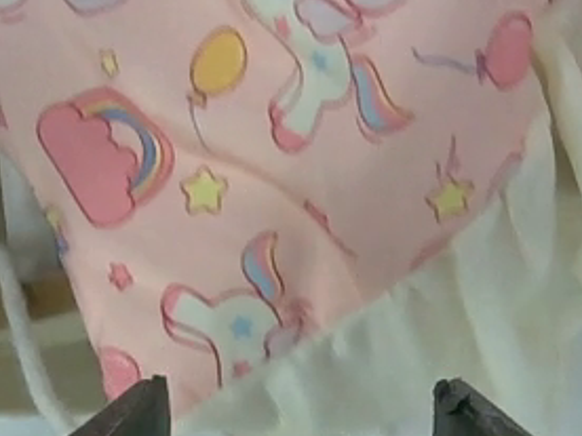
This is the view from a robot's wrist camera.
- range to the surface at 277,272: 183 millimeters
- range to the surface at 85,7: 202 millimeters
- range to the surface at 534,55: 168 millimeters
- range to the surface at 243,291: 185 millimeters
- range to the surface at 207,213: 190 millimeters
- range to the surface at 403,272: 179 millimeters
- 3D dist the surface at 403,272 to the surface at 534,55: 52 millimeters
- the surface at 492,165 depth estimate: 172 millimeters
